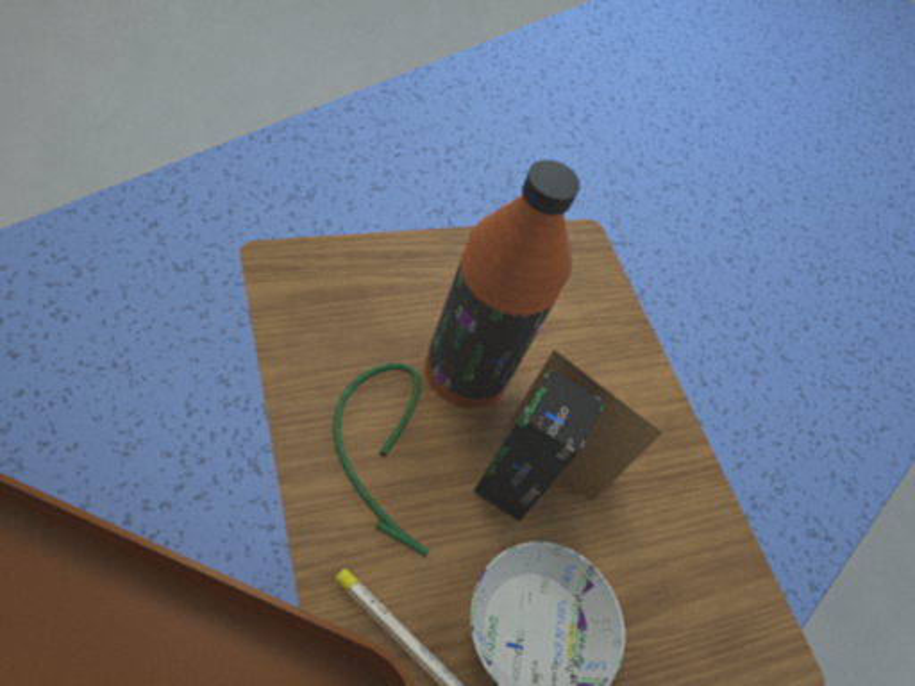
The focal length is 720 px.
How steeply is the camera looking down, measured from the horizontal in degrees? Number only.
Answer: 54
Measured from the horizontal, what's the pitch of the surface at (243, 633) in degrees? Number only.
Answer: 0
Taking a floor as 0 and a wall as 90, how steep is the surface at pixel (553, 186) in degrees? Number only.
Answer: 1
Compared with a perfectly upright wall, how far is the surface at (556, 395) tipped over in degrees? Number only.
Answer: 90
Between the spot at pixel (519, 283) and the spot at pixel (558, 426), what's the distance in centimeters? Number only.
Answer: 8.7
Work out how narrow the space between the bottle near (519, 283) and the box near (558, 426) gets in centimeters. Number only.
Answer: 3.5
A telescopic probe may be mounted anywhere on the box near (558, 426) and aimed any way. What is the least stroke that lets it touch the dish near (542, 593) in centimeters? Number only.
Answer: 2.4
